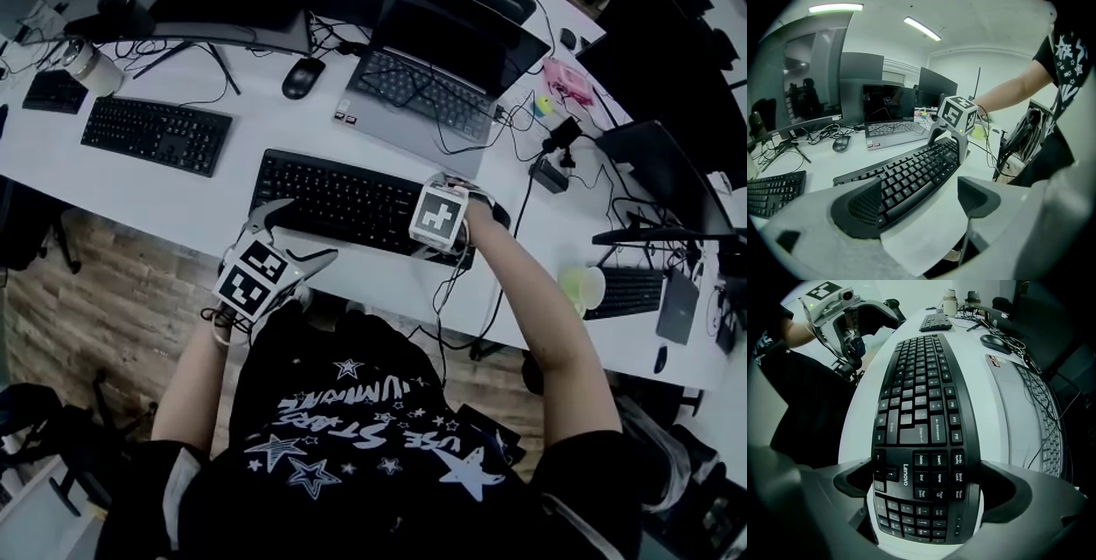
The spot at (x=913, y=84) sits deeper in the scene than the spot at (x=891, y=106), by 296 centimetres.
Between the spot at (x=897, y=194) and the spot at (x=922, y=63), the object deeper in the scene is the spot at (x=922, y=63).
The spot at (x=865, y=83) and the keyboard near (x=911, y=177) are 47 centimetres apart.
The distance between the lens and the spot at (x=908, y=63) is 236 centimetres.
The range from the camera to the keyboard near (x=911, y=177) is 17 centimetres.
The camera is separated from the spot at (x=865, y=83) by 32 centimetres.
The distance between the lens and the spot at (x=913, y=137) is 37 centimetres.
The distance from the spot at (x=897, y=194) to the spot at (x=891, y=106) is 44 centimetres.
